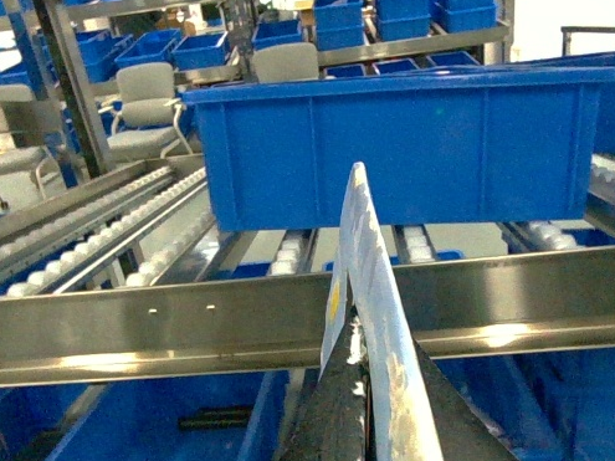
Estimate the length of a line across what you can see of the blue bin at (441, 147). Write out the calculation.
Physical span ≈ 44.6 cm
Opposite edges: (205, 155), (592, 142)
Apparent span = √((592 − 205)² + (155 − 142)²) = 387 px
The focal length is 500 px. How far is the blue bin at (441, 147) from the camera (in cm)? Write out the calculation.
Distance = focal length × physical span / apparent span = 500 × 44.6 / 387 = 57.6 cm
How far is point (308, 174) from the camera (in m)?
0.59
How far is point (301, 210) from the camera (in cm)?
61.3
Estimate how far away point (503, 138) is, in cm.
56.8
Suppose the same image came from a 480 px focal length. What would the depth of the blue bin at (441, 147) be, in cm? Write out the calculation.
Distance = focal length × physical span / apparent span = 480 × 44.6 / 387 = 55.3 cm
